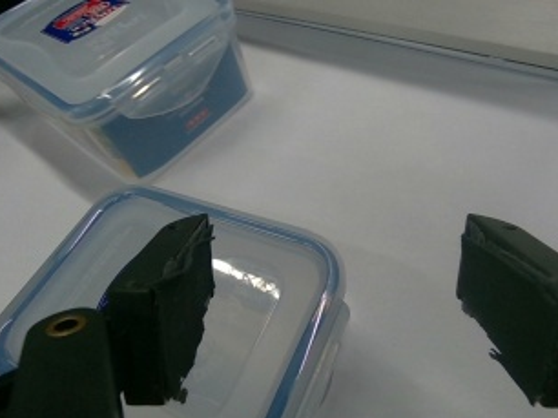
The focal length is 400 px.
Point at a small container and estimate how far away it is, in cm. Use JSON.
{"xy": [124, 66], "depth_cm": 22.1}
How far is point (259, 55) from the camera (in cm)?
32.5
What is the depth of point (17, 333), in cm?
15.1
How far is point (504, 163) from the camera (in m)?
0.21
